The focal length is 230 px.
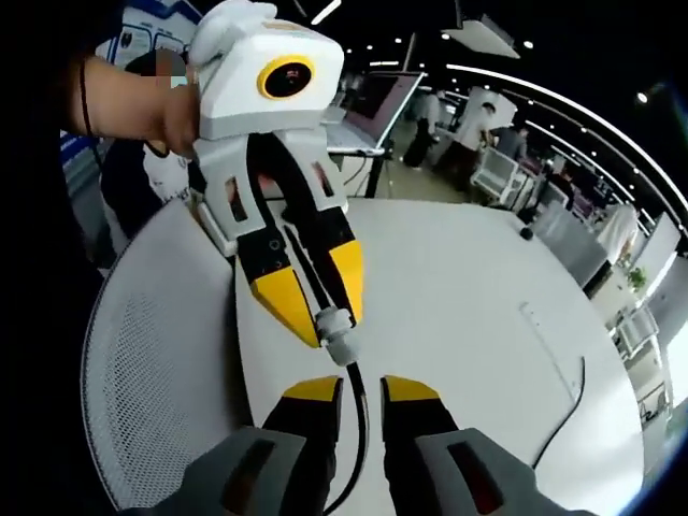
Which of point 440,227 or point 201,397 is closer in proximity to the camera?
point 201,397

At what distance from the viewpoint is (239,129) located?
0.288ft

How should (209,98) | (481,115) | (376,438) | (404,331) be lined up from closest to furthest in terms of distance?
(209,98), (376,438), (404,331), (481,115)

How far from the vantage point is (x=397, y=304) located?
14.77 inches

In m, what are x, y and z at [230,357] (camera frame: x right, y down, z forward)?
(-0.166, 0.122, 0.260)

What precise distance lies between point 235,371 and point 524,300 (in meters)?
0.634

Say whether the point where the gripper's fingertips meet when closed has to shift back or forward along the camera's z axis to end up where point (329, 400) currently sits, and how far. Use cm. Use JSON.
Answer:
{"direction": "back", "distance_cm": 4.6}

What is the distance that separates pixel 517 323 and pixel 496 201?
2.368 m

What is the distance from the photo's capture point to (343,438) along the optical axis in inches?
8.33

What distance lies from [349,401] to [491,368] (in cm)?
25.1

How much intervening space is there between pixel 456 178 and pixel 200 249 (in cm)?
362.3

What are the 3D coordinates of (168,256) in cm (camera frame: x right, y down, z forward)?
(-22.7, -1.4, 21.2)

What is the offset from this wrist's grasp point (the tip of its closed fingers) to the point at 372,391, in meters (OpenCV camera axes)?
(0.021, 0.098, 0.136)

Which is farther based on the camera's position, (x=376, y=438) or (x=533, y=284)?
(x=533, y=284)

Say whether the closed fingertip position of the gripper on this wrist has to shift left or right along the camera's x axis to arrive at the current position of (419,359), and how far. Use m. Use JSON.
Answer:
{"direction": "right", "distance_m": 0.094}

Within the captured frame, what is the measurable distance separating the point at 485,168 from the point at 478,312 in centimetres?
259.6

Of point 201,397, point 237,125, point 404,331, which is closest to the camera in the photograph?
point 237,125

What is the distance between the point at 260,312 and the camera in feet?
1.020

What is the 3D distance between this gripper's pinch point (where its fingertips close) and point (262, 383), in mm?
181

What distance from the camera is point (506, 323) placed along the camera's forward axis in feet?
1.293

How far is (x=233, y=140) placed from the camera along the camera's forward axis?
0.094 m

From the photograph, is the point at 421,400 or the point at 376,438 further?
the point at 376,438

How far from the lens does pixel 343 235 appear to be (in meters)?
0.128

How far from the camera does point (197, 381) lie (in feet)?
0.646

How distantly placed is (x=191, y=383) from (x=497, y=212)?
1146 mm

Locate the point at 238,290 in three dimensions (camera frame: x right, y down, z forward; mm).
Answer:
(-181, 37, 326)

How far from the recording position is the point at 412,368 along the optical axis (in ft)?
0.970
